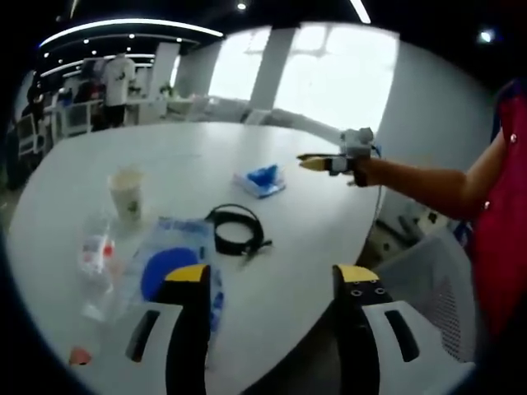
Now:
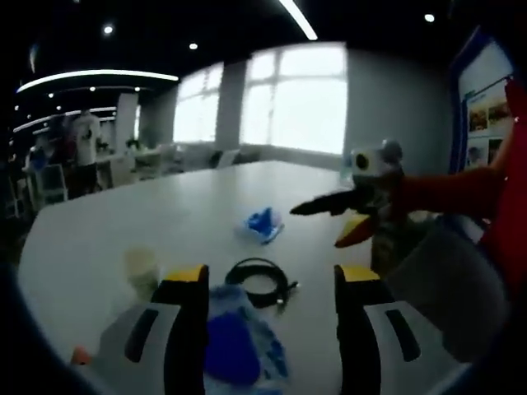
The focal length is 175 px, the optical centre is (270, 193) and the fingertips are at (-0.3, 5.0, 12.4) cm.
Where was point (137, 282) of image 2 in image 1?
[119, 200]
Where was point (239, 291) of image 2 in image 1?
[208, 231]
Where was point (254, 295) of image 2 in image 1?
[224, 240]
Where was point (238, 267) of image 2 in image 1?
[219, 210]
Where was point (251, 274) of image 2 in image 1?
[231, 220]
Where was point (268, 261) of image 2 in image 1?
[252, 213]
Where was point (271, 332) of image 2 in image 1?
[220, 282]
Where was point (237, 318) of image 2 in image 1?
[194, 256]
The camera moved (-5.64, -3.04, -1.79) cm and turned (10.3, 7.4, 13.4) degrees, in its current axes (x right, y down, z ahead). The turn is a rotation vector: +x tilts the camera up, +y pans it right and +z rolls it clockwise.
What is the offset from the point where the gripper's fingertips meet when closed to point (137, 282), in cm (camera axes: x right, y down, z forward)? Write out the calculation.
Same point in image 1: (119, 200)
Lens distortion: too large to triangulate
Depth by eye ~ 16.9 cm
Right of the camera ~ -18.7 cm
Down from the camera ~ 12.7 cm
Offset = (right, down, depth) - fingertips = (-18.7, 12.7, 16.9) - (-0.3, 5.0, 12.4) = (-18.4, 7.7, 4.5) cm
Between the fingers? no
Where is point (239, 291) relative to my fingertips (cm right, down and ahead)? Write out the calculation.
Same point in image 1: (208, 231)
Lens distortion: noticeable, but triangulation still works here
With the camera's turn undone = (208, 231) rotated by (-10.3, -7.4, -13.4) degrees = (192, 287)
Disparity in x = 192 - 239 = -47 px
Pixels from centre = 192 - 270 = -78 px
Depth = (focal length * move right - pixels from centre * move ahead) / disparity = (175 * (-5.64) - (-78) * (-1.79)) / (-47) = (-987 - 139.62) / (-47) = -1126.62 / (-47) = 24.0 cm
Right of the camera ~ -4.9 cm
Down from the camera ~ 15.5 cm
Offset = (right, down, depth) - fingertips = (-4.9, 15.5, 24.0) - (-0.3, 5.0, 12.4) = (-4.6, 10.5, 11.6) cm
Between the fingers? no
